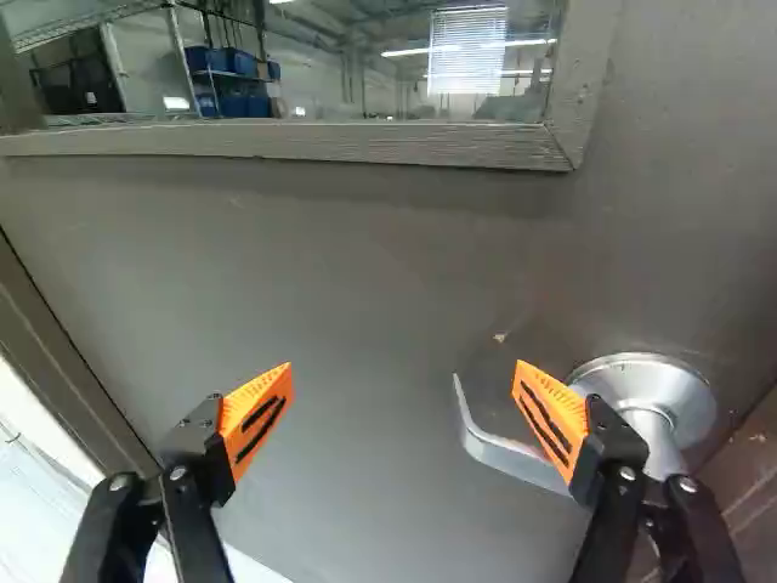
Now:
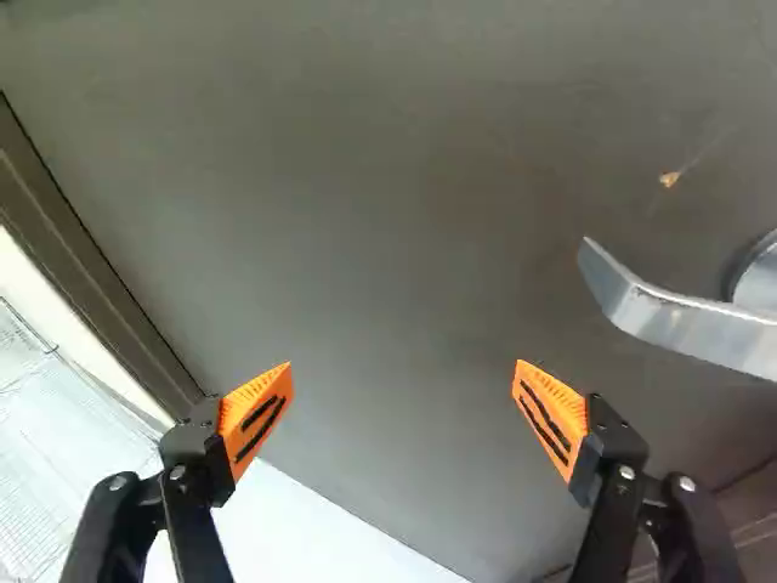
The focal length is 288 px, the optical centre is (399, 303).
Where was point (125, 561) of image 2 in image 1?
on the gripper
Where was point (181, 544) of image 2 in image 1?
on the gripper
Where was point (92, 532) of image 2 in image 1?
on the gripper
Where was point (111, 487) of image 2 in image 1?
on the gripper
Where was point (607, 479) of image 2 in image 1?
on the gripper
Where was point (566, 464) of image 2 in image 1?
on the gripper
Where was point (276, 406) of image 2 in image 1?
on the gripper
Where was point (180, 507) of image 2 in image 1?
on the gripper
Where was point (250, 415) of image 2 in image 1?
on the gripper
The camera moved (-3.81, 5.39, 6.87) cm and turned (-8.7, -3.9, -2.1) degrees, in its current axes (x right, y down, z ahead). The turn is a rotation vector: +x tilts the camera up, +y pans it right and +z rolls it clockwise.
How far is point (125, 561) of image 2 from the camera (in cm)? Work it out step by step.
In image 1: it moves with the camera, so can't triangulate
Estimated depth ≈ 8.5 cm
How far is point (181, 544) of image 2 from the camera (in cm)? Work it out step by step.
In image 1: it moves with the camera, so can't triangulate
Estimated depth ≈ 8.1 cm
